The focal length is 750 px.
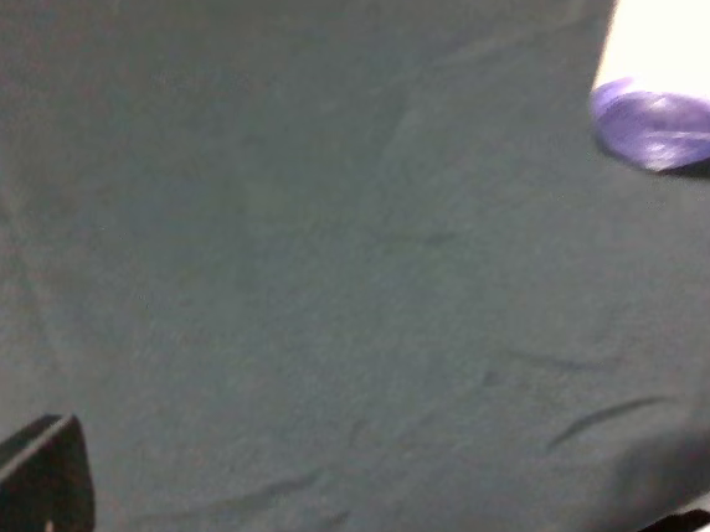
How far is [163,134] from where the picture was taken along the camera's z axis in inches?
14.72

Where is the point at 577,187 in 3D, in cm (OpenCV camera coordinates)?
(11.3, -4.0, 38.1)

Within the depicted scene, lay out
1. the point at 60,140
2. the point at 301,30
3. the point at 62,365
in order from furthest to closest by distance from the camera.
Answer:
the point at 301,30, the point at 60,140, the point at 62,365

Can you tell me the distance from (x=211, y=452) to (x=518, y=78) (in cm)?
24.4

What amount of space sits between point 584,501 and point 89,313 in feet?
0.766

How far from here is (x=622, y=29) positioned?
1.182 ft

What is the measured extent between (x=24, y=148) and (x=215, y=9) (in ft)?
0.394

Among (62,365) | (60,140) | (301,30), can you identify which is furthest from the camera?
(301,30)

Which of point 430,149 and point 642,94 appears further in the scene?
point 430,149

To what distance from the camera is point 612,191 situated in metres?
0.382

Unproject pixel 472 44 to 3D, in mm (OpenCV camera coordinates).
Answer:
(63, -119, 405)

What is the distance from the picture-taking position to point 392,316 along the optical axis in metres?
0.352

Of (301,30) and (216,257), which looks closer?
(216,257)

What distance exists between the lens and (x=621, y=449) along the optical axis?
33.8cm

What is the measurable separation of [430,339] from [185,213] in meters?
0.130

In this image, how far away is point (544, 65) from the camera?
404mm

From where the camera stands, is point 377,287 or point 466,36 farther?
point 466,36

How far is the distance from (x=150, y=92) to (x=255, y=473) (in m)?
0.194

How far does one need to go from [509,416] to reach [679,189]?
5.91 inches

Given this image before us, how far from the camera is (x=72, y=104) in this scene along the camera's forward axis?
375mm

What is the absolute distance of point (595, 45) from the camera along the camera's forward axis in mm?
410

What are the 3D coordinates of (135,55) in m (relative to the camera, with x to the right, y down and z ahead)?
(-0.111, -0.107, 0.387)

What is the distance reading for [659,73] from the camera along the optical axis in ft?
1.107
